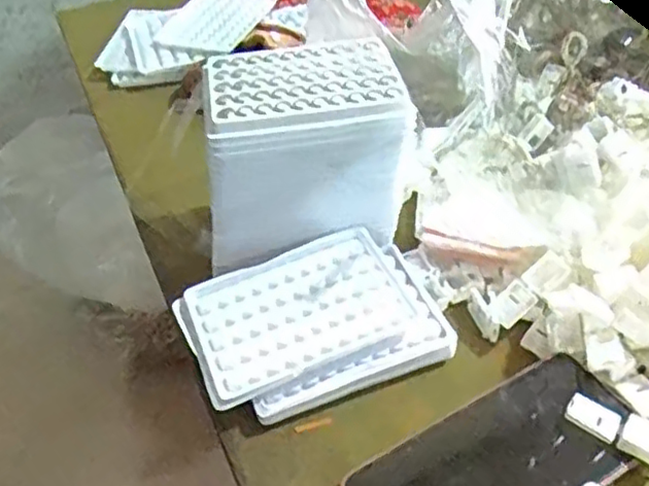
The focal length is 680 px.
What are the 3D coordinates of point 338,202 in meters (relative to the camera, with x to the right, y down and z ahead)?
(0.009, -0.028, 0.461)

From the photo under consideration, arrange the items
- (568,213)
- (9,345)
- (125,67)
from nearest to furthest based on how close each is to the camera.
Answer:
(568,213) < (125,67) < (9,345)

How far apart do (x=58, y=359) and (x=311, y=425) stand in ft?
3.822

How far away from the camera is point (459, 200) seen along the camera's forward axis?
0.498 metres

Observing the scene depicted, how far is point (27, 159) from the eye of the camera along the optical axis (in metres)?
1.263

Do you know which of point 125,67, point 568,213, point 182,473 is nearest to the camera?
point 568,213

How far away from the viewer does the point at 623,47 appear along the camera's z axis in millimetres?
627

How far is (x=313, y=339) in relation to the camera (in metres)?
0.414

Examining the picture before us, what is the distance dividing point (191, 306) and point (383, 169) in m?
0.154

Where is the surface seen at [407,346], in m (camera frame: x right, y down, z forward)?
(0.051, 0.064, 0.417)

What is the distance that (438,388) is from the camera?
1.344ft

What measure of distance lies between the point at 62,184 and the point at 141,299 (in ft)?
0.872

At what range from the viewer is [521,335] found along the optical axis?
44.2 cm

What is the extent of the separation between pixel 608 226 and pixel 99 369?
1174 mm

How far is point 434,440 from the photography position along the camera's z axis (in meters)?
0.380

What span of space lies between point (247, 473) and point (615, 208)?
0.283 metres

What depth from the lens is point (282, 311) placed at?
43.1cm

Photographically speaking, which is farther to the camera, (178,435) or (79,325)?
(79,325)

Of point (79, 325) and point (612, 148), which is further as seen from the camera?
point (79, 325)

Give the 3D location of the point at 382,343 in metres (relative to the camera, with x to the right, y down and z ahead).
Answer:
(0.035, 0.061, 0.412)

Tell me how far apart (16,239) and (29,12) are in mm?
573

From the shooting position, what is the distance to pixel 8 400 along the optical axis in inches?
53.64

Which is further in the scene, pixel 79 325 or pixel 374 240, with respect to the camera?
pixel 79 325
